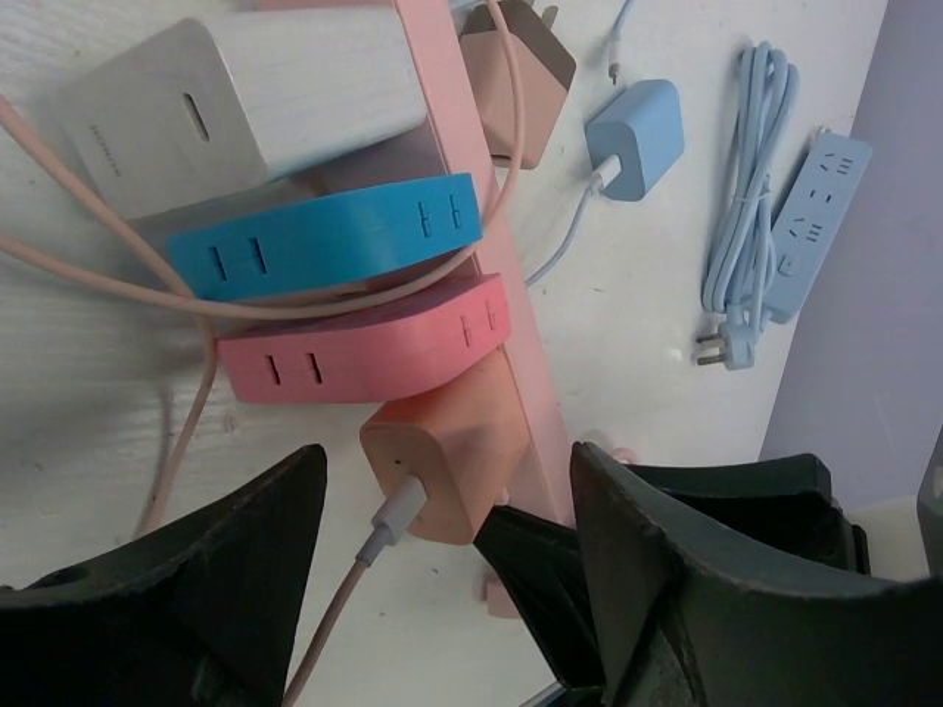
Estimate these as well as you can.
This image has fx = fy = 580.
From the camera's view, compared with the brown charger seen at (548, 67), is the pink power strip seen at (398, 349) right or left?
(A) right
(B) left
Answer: B
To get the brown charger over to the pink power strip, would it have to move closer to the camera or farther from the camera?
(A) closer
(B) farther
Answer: A
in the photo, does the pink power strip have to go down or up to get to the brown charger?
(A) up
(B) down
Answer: A
